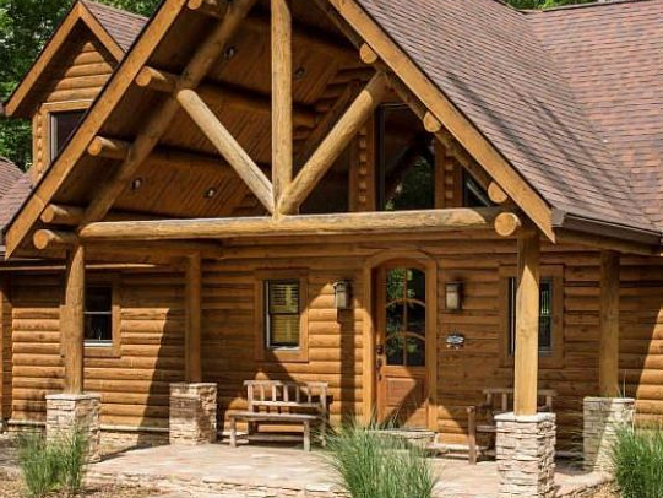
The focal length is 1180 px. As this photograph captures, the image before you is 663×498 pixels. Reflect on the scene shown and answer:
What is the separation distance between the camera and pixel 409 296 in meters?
16.0

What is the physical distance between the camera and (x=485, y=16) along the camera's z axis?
16.5 m

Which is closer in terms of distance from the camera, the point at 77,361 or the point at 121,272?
the point at 77,361

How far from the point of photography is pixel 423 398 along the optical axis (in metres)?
15.6

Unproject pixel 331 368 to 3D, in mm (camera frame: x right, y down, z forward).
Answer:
(6, 1651, 16299)

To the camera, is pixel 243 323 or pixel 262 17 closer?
pixel 262 17

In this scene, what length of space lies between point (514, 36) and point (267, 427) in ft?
21.5

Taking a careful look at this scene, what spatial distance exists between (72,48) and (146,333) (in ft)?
16.4

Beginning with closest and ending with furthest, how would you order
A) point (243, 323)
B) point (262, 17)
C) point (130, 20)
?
point (262, 17), point (243, 323), point (130, 20)

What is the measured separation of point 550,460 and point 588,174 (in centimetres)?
347

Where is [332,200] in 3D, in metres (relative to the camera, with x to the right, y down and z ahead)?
(0.03, -0.66, 16.28)

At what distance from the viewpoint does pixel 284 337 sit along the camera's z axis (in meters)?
16.8

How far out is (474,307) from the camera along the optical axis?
15253 millimetres

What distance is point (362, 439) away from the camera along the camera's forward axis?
35.9ft

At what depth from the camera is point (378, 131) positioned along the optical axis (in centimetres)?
1594

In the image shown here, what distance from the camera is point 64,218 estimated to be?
1452 cm

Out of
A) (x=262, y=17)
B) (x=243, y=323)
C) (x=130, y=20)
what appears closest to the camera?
(x=262, y=17)

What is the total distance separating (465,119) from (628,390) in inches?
182

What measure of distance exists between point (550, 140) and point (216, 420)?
666 centimetres

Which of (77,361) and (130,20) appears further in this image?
(130,20)

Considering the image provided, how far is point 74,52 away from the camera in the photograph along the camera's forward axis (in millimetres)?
19816

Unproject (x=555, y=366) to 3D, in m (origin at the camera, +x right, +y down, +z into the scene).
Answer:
(2.83, 1.48, 14.66)

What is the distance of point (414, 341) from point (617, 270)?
3.51m
